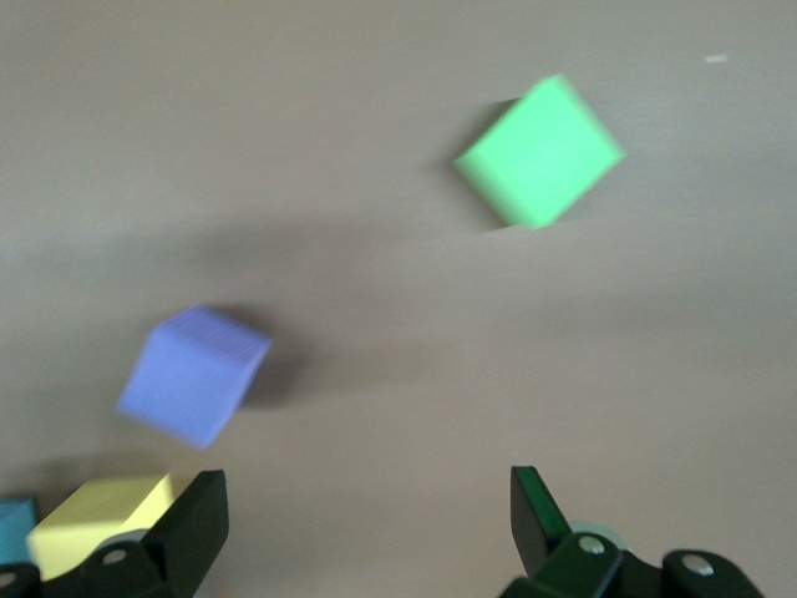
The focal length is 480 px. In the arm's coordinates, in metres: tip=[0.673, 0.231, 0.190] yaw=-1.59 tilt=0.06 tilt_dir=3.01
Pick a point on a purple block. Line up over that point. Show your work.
Purple block: at (201, 358)
Spot straight below the gripper: (385, 337)
Gap right in the image ≈ -0.110 m
Gap up in the image ≈ 0.004 m
Image right, in the arm's axes = (cos(yaw), sin(yaw)) = (cos(-1.59), sin(-1.59)) = (-0.019, -1.000)
Image up, in the arm's axes = (-sin(yaw), cos(yaw)) = (1.000, -0.019)
Move = gap right × image right + gap up × image up = -0.110 × (-0.019, -1.000) + 0.004 × (1.000, -0.019) = (0.006, 0.110) m
Goal = tip + move = (0.673, 0.231) + (0.006, 0.110) = (0.679, 0.341) m
Distance to move = √(0.006² + 0.110²) = 0.110 m
Lined up already (within 0.02 m)? 0.110 ≥ 0.02, so no
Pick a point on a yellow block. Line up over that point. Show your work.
Yellow block: at (106, 507)
Spot straight below the gripper: (385, 337)
Gap right in the image ≈ -0.195 m
Gap up in the image ≈ -0.110 m
Image right, in the arm's axes = (cos(yaw), sin(yaw)) = (cos(-1.59), sin(-1.59)) = (-0.019, -1.000)
Image up, in the arm's axes = (-sin(yaw), cos(yaw)) = (1.000, -0.019)
Move = gap right × image right + gap up × image up = -0.195 × (-0.019, -1.000) + (-0.110) × (1.000, -0.019) = (-0.106, 0.197) m
Goal = tip + move = (0.673, 0.231) + (-0.106, 0.197) = (0.567, 0.428) m
Distance to move = √((-0.106)² + 0.197²) = 0.224 m
Lined up already (within 0.02 m)? 0.224 ≥ 0.02, so no
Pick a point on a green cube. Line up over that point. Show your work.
Green cube: at (549, 148)
Spot straight below the gripper: (385, 337)
Gap right in the image ≈ 0.098 m
Gap up in the image ≈ 0.125 m
Image right, in the arm's axes = (cos(yaw), sin(yaw)) = (cos(-1.59), sin(-1.59)) = (-0.019, -1.000)
Image up, in the arm's axes = (-sin(yaw), cos(yaw)) = (1.000, -0.019)
Move = gap right × image right + gap up × image up = 0.098 × (-0.019, -1.000) + 0.125 × (1.000, -0.019) = (0.123, -0.100) m
Goal = tip + move = (0.673, 0.231) + (0.123, -0.100) = (0.796, 0.131) m
Distance to move = √(0.123² + (-0.100)²) = 0.159 m
Lined up already (within 0.02 m)? 0.159 ≥ 0.02, so no
